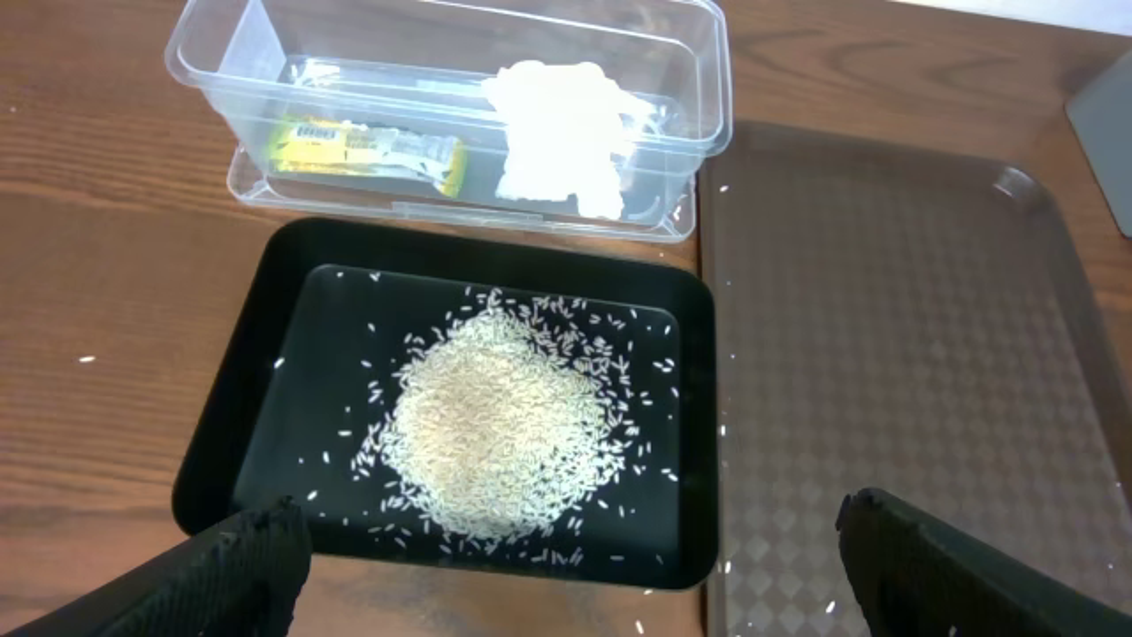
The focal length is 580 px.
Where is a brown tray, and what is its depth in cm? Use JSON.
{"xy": [922, 383], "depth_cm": 39.0}
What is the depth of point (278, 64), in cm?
41.4
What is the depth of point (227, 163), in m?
0.405
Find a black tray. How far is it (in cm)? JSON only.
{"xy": [292, 377], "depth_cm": 34.2}
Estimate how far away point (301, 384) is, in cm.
34.1
